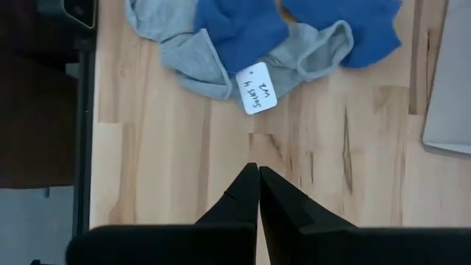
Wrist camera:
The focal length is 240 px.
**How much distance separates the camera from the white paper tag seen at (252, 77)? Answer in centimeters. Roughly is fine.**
26 centimeters.

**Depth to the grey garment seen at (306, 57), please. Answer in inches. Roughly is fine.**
10 inches.

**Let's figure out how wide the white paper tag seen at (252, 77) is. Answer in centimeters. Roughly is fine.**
4 centimeters.

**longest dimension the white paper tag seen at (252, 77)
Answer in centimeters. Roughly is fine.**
5 centimeters.

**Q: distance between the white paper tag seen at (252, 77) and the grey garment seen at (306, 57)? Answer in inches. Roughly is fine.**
2 inches.

